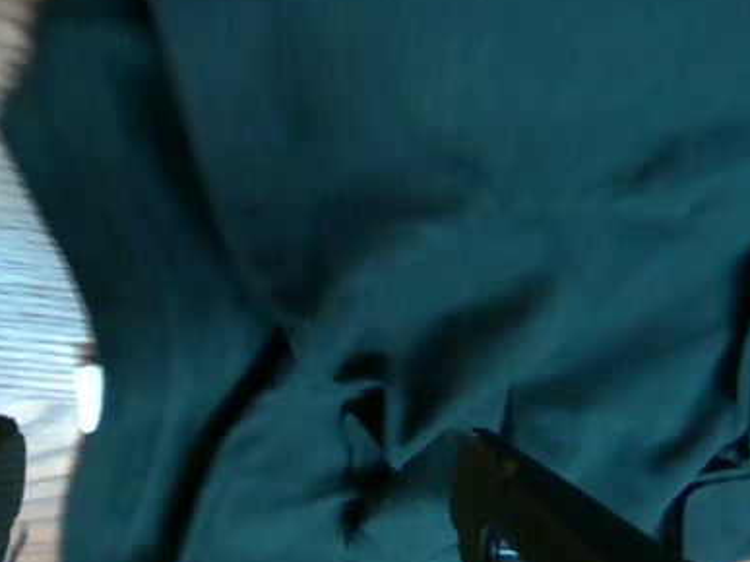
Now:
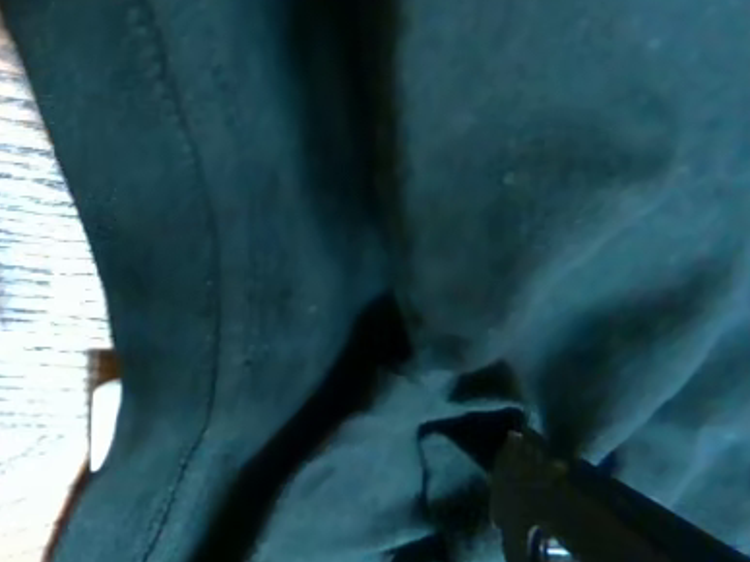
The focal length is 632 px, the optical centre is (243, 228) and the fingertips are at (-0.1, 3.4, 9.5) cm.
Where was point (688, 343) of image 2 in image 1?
[526, 339]
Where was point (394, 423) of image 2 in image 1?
[297, 398]
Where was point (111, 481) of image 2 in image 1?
[103, 442]
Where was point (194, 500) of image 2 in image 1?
[164, 459]
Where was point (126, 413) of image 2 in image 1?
[108, 391]
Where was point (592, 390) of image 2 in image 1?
[443, 371]
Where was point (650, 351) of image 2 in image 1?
[487, 343]
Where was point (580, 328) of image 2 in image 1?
[437, 324]
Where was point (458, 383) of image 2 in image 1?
[341, 368]
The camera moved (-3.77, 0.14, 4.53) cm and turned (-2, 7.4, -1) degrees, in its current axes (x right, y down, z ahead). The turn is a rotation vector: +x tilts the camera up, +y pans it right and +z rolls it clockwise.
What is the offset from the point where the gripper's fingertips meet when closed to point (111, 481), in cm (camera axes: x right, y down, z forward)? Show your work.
Match in image 1: (103, 442)
Lens distortion: small
With the camera's turn undone = (103, 442) rotated by (2, -7.4, 1) degrees = (13, 422)
Disparity in x = 13 - 111 = -98 px
Pixels from centre = 13 - 243 = -230 px
Depth = (focal length * move right - pixels from centre * move ahead) / disparity = (632 * (-3.77) - (-230) * 4.53) / (-98) = (-2382.64 - (-1041.9)) / (-98) = -1340.74 / (-98) = 13.7 cm
Right of the camera = (x - centre x) * depth / focal length = (111 - 243) * 13.7 / 632 = -2.9 cm
Down from the camera = (y - centre y) * depth / focal length = (481 - 228) * 13.7 / 632 = 5.5 cm
Offset = (right, down, depth) - fingertips = (-2.9, 5.5, 13.7) - (-0.1, 3.4, 9.5) = (-2.8, 2.1, 4.2) cm
If I closed now, would that point be between the fingertips? no
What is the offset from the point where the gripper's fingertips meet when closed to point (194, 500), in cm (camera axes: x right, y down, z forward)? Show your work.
Match in image 1: (164, 459)
Lens distortion: small
With the camera's turn undone = (164, 459) rotated by (2, -7.4, 1) degrees = (77, 438)
Disparity in x = 77 - 194 = -117 px
Pixels from centre = 77 - 243 = -166 px
Depth = (focal length * move right - pixels from centre * move ahead) / disparity = (632 * (-3.77) - (-166) * 4.53) / (-117) = (-2382.64 - (-751.98)) / (-117) = -1630.66 / (-117) = 13.9 cm
Right of the camera = (x - centre x) * depth / focal length = (194 - 243) * 13.9 / 632 = -1.1 cm
Down from the camera = (y - centre y) * depth / focal length = (500 - 228) * 13.9 / 632 = 6.0 cm
Offset = (right, down, depth) - fingertips = (-1.1, 6.0, 13.9) - (-0.1, 3.4, 9.5) = (-1.0, 2.6, 4.4) cm
If I closed now, would that point be between the fingertips? no
